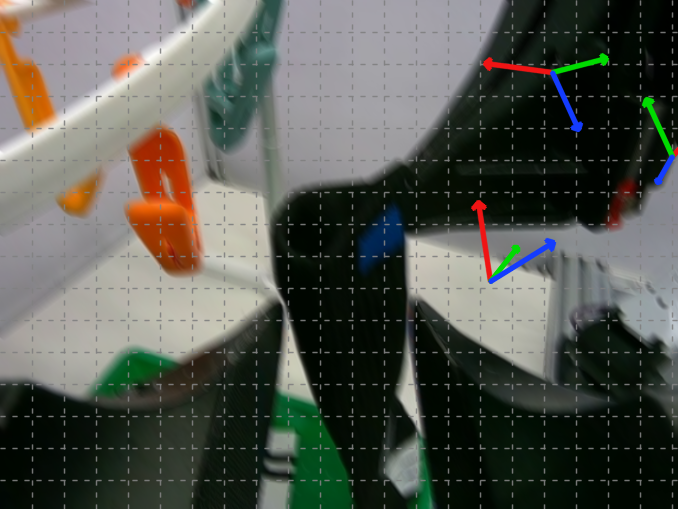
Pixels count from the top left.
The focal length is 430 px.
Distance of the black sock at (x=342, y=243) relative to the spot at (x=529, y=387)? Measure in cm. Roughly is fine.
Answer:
Around 7 cm.
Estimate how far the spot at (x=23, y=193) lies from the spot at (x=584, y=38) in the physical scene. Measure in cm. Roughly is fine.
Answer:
Best guess: 16 cm.
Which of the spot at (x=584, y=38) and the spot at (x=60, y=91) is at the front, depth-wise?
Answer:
That would be the spot at (x=584, y=38).
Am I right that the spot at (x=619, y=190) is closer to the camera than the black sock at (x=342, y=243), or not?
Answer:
No.
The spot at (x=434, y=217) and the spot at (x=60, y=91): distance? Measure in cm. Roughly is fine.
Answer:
Looks like 65 cm.
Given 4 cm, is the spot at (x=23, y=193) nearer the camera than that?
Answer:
No.
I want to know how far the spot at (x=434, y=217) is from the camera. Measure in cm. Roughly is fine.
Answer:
Roughly 17 cm.
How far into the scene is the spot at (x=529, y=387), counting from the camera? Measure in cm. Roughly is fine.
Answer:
Maybe 8 cm.
